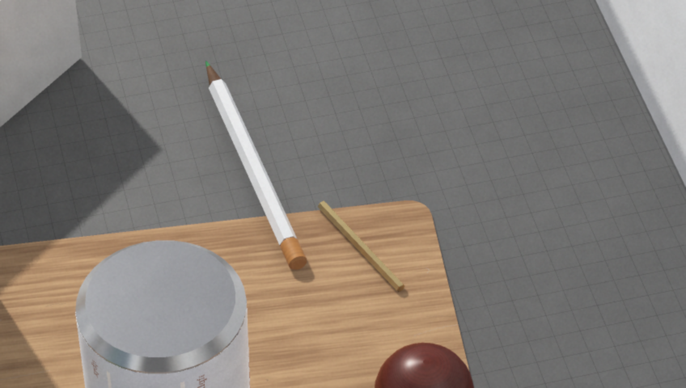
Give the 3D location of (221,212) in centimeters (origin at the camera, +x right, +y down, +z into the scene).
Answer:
(-5.7, 0.9, 107.4)

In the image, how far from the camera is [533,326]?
40.52 inches

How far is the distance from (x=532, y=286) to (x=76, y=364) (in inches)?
8.28

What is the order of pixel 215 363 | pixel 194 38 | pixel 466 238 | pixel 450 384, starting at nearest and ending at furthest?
pixel 215 363
pixel 450 384
pixel 466 238
pixel 194 38

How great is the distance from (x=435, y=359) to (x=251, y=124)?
0.202 metres

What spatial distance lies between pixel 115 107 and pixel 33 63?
4.6 cm

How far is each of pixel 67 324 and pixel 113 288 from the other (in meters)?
0.150

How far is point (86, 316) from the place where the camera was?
87.4 cm

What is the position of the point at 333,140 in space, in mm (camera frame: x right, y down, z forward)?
(-5, -26, 1106)

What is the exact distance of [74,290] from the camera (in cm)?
104.0

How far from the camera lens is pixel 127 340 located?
866 mm

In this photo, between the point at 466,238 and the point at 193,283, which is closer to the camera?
the point at 193,283

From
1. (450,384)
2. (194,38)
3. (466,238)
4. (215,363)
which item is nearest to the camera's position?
(215,363)

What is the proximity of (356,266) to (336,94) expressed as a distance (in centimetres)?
11.3

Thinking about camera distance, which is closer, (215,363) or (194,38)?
(215,363)

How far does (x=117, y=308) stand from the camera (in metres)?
0.876

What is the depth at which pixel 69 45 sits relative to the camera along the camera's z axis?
1127mm

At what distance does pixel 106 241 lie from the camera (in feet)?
3.478

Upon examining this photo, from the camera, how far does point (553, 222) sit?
1.071 meters

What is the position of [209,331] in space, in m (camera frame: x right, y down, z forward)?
(-0.051, 0.052, 0.869)

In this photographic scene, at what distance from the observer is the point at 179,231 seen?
3.492 feet

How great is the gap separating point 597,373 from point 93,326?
0.253m

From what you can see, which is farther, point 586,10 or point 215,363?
point 586,10
